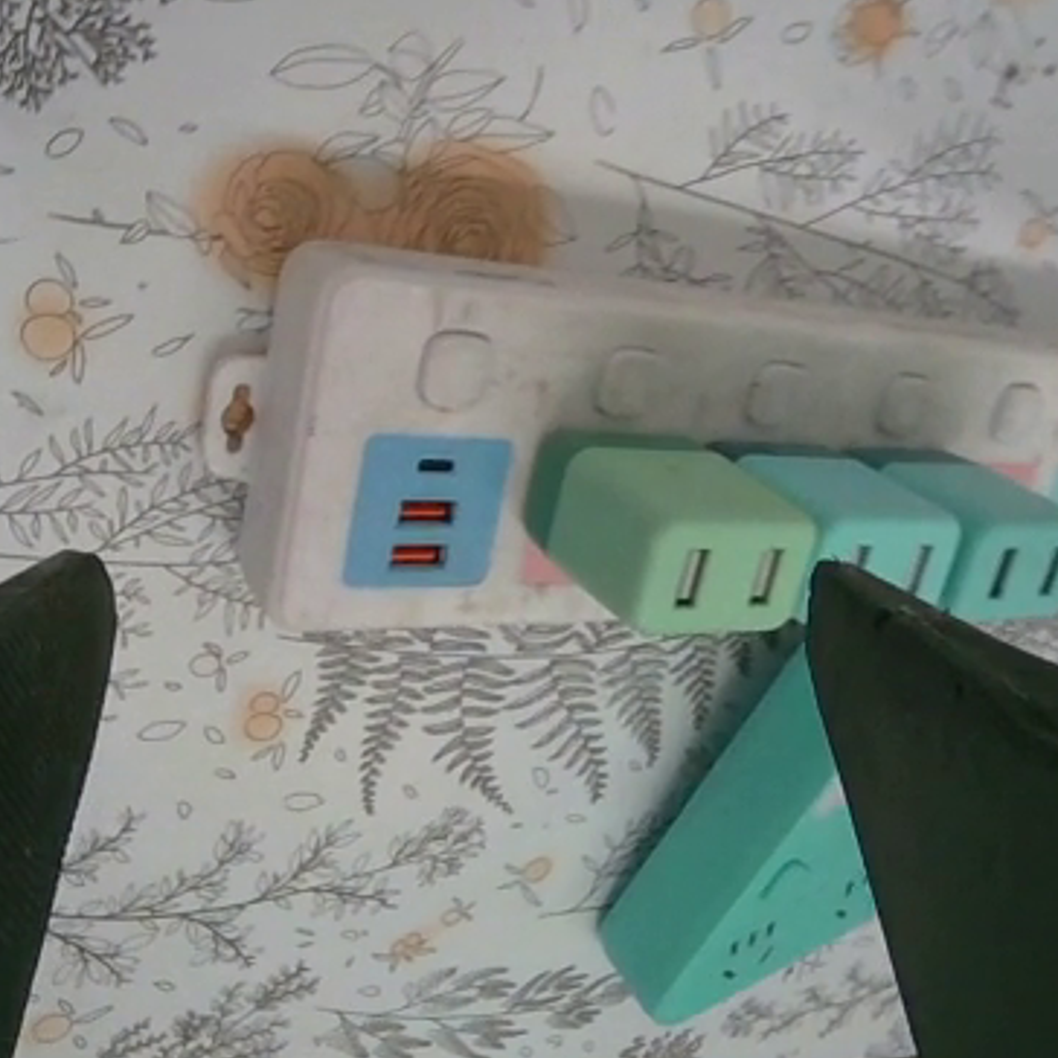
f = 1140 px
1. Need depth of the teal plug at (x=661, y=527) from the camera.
approximately 20.7 centimetres
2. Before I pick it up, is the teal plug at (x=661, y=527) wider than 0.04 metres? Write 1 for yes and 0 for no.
1
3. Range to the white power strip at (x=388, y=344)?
approximately 22.1 centimetres
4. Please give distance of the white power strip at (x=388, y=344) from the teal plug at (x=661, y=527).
approximately 6.3 centimetres
